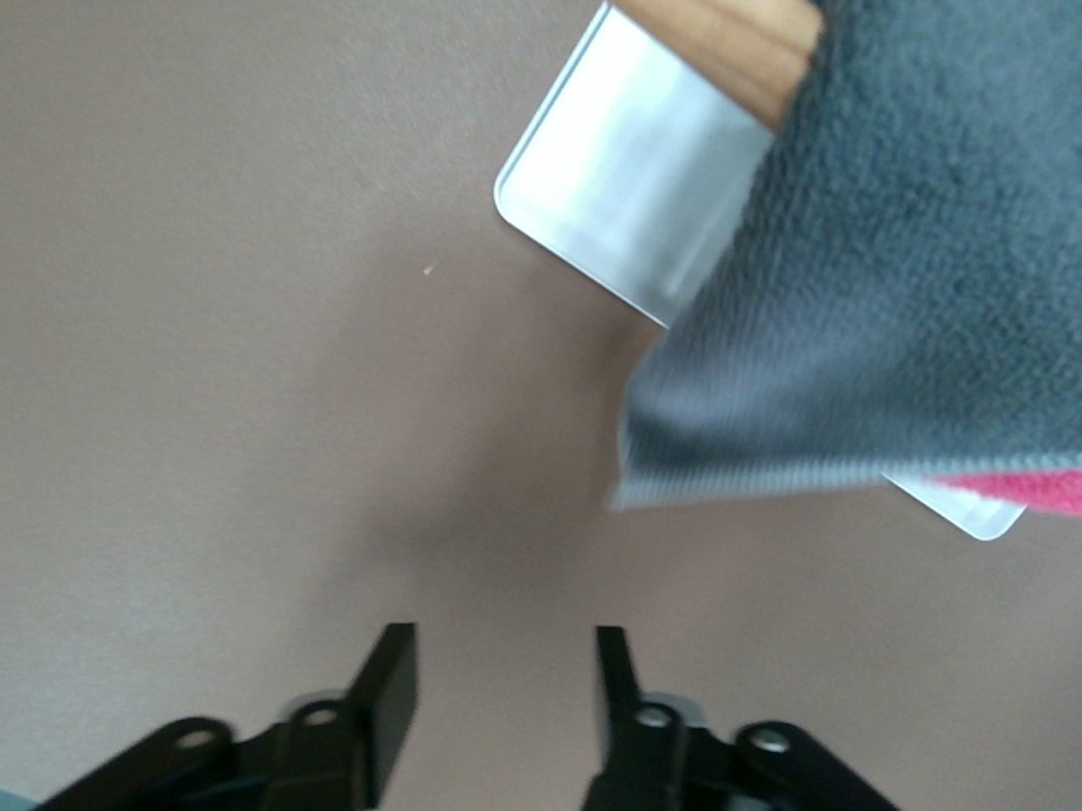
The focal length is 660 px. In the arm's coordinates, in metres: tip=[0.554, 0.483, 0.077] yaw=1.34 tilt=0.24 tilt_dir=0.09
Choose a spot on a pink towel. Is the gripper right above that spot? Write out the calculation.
Pink towel: at (1042, 490)
Where the gripper would land: (501, 515)
Error right in the picture ≈ 0.114 m
Error up in the picture ≈ 0.050 m
Picture right, in the arm's axes = (cos(yaw), sin(yaw)) = (cos(1.34), sin(1.34)) = (0.229, 0.973)
Picture up, in the arm's axes = (-sin(yaw), cos(yaw)) = (-0.973, 0.229)
Move = error right × picture right + error up × picture up = 0.114 × (0.229, 0.973) + 0.050 × (-0.973, 0.229) = (-0.023, 0.122) m
Goal = tip + move = (0.554, 0.483) + (-0.023, 0.122) = (0.531, 0.605) m
Length of the move = √((-0.023)² + 0.122²) = 0.124 m
Lined up (within 0.02 m)? 0.124 ≥ 0.02, so no
